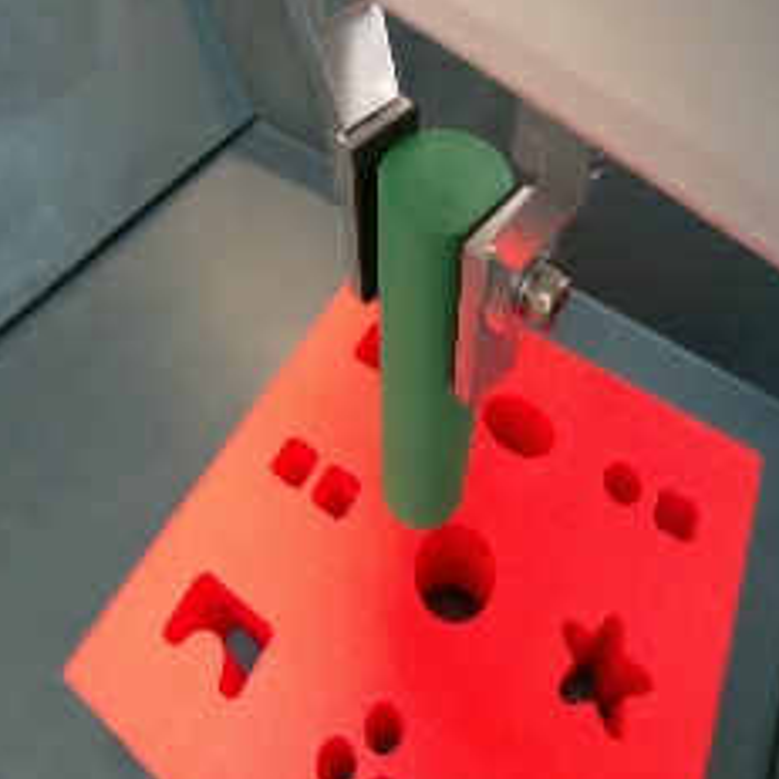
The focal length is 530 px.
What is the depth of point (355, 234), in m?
0.146
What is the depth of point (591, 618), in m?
0.218
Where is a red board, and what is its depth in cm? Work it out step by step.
Position in the image: (298, 666)
Edge pixels: (153, 546), (726, 654)
Span in the image = √((726 − 153)² + (654 − 546)²) = 583 px
Real span ≈ 24.7 cm
Distance = focal length × real span ÷ span in the image = 530 × 24.7 ÷ 583 = 22.5 cm
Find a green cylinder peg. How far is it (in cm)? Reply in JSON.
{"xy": [433, 187], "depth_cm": 13.1}
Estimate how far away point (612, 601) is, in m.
0.221
